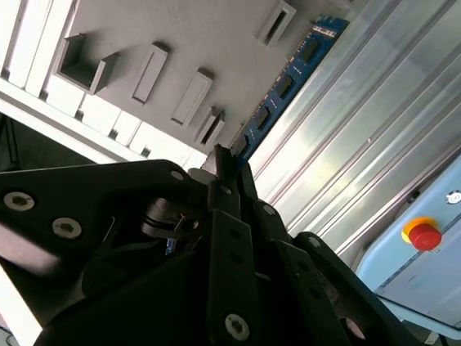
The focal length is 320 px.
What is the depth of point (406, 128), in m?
0.337
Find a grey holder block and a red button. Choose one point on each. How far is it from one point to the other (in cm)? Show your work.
Grey holder block: at (88, 77), depth ≈ 29.7 cm
Red button: at (424, 236), depth ≈ 34.0 cm
Offset in the image plane ≈ 37.3 cm
Depth offset = 34.0 − 29.7 = 4.3 cm
Straight-line distance = √(offset in the image plane² + depth offset²) = √(37.3² + 4.3²) = 37.5 cm
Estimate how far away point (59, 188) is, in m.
0.081
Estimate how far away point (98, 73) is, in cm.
27.5
